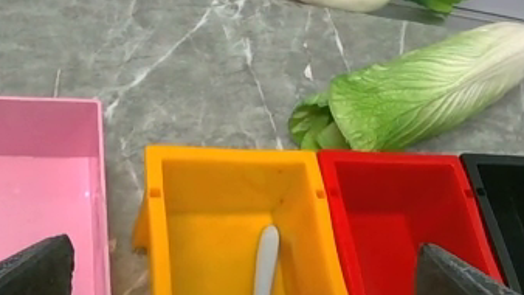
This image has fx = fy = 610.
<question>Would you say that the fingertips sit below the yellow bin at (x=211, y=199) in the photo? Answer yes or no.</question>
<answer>Yes.</answer>
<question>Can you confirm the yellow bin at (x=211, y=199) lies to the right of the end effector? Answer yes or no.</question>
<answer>no</answer>
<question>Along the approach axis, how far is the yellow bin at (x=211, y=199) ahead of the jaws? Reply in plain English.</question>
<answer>Moving straight along its axis, the tool tip reaches the level of the yellow bin at (x=211, y=199) after 19.0 cm.</answer>
